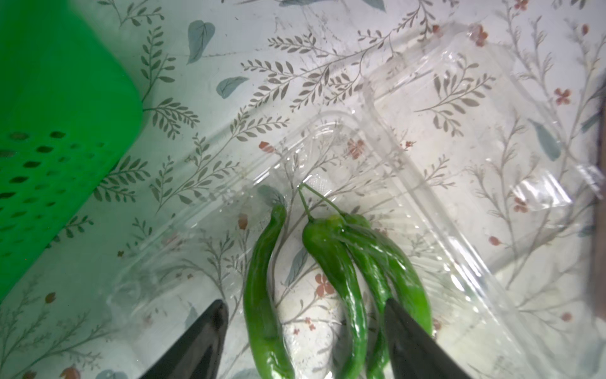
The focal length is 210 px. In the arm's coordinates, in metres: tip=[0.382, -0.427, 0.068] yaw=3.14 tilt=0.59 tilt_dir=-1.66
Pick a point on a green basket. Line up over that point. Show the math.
Green basket: at (53, 157)
Where the gripper would land: (298, 278)
Gap right in the picture ≈ -0.111 m
Gap up in the picture ≈ 0.064 m
Picture right, in the arm's axes = (cos(yaw), sin(yaw)) = (cos(3.14), sin(3.14)) = (-1.000, 0.002)
Picture up, in the arm's axes = (-sin(yaw), cos(yaw)) = (-0.002, -1.000)
Move = gap right × picture right + gap up × picture up = -0.111 × (-1.000, 0.002) + 0.064 × (-0.002, -1.000) = (0.111, -0.064) m
New position = tip + move = (0.382, -0.427) + (0.111, -0.064) = (0.493, -0.491) m
Length of the move = √(0.111² + (-0.064)²) = 0.128 m
Lined up before the move (within 0.02 m)? 0.128 ≥ 0.02, so no
